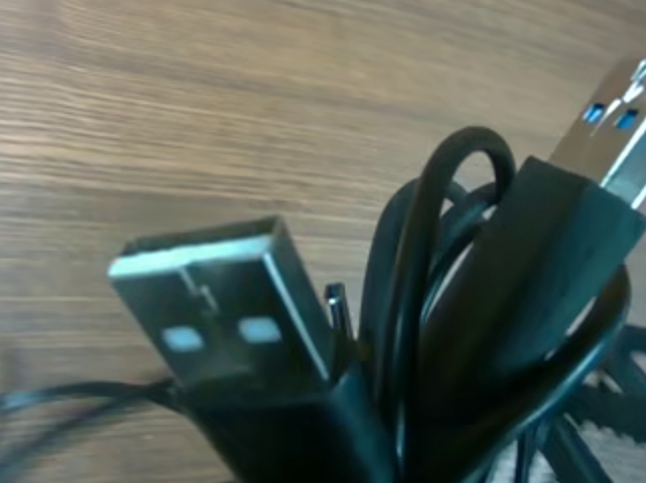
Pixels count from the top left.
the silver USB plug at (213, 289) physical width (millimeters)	18
